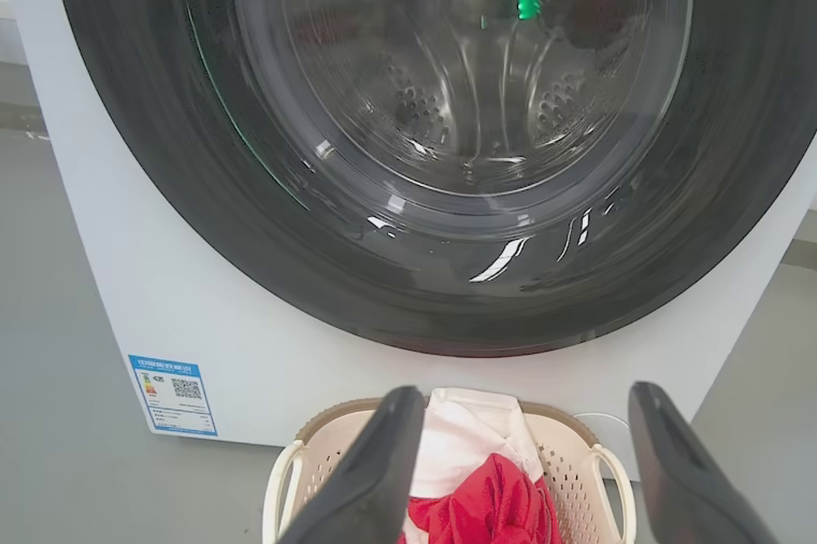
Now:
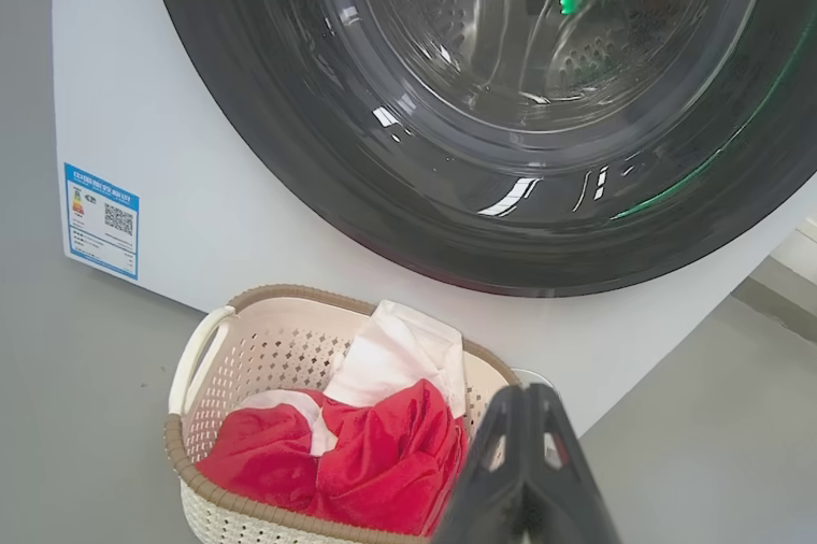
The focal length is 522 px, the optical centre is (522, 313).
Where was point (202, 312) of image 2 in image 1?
[279, 447]
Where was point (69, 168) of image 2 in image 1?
[133, 358]
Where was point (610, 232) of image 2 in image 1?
[622, 264]
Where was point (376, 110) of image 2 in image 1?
[369, 218]
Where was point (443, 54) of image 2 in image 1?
[417, 147]
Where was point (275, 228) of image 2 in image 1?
[318, 354]
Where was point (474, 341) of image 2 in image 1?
[531, 401]
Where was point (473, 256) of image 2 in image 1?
[500, 327]
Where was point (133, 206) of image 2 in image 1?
[195, 374]
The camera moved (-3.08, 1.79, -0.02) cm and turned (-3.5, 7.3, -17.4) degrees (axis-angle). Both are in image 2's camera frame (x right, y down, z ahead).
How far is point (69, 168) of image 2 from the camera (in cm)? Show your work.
Match in image 1: (133, 358)
Lens distortion: too large to triangulate
Depth ≈ 44.6 cm
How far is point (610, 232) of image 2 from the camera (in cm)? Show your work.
Match in image 1: (622, 264)
Lens distortion: small
With the camera's turn undone = (622, 264) rotated by (3.5, -7.3, 17.4) degrees = (570, 255)
Shift in x = 570 - 610 = -40 px
Pixels from centre = 570 - 522 = 48 px
Depth = (focal length * move right - pixels from centre * move ahead) / shift = (522 * (-3.08) - 48 * (-0.02)) / (-40) = (-1607.76 - (-0.96)) / (-40) = -1606.8 / (-40) = 40.2 cm
